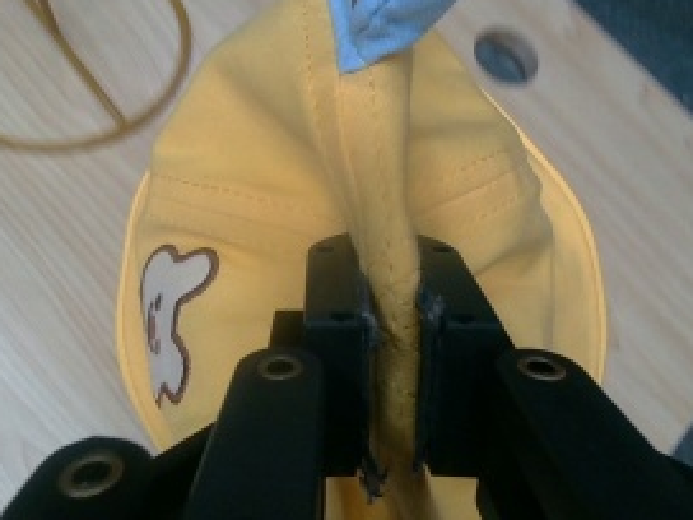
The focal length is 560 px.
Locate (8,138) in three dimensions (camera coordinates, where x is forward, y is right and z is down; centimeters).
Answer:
(31.1, -19.6, -7.0)

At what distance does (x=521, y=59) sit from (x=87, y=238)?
12.73 inches

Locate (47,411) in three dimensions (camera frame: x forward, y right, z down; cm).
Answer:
(27.4, -15.2, 7.7)

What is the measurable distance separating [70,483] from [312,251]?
0.190 feet

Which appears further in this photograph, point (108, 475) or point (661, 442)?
point (661, 442)

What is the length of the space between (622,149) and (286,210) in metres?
0.354

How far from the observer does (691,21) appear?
136.0 centimetres

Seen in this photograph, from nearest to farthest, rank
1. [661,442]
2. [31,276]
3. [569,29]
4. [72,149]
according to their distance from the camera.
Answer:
[31,276] < [72,149] < [661,442] < [569,29]

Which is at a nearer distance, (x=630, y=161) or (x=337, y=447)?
(x=337, y=447)

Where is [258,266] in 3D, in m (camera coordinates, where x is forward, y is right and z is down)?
(0.135, -0.022, 0.002)

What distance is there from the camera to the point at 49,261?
295 mm

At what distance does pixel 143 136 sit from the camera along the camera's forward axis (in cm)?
32.9

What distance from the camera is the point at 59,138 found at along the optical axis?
317mm

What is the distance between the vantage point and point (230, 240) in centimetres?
13.8

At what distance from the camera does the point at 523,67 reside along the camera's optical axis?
0.410 meters

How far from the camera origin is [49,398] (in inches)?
10.85

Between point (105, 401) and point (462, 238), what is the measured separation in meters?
0.230

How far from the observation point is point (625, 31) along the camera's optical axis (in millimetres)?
1303

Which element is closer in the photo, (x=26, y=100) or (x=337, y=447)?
(x=337, y=447)

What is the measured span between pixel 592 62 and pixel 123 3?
1.114ft

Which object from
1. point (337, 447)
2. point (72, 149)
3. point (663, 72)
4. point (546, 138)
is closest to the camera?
point (337, 447)

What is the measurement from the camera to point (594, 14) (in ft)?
4.273

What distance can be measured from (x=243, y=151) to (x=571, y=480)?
0.339ft
